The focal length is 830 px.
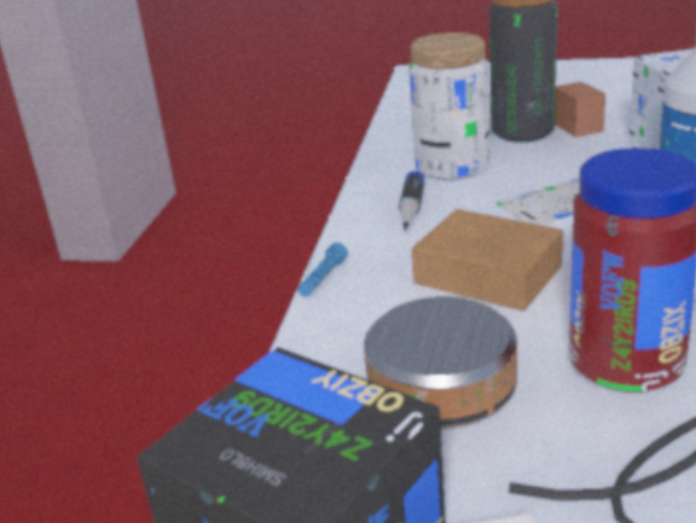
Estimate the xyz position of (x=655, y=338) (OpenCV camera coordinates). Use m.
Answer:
(0.160, 0.040, 0.430)

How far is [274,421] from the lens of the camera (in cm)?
35.4

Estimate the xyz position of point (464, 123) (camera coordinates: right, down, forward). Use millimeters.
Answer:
(98, -115, 691)

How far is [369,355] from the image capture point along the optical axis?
453 mm

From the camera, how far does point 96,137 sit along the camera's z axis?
1953 millimetres

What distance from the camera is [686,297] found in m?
0.425

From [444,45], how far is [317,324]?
0.276 metres

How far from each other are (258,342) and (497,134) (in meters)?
1.016

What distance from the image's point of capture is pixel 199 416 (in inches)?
14.25

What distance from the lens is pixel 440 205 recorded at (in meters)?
0.682

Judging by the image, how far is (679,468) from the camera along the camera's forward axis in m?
0.397

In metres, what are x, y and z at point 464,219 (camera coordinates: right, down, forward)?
(0.083, -0.030, 0.591)

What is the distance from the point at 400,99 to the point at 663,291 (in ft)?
1.828

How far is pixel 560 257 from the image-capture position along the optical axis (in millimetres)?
570

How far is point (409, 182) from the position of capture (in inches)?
26.93

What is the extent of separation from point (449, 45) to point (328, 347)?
29.5 cm
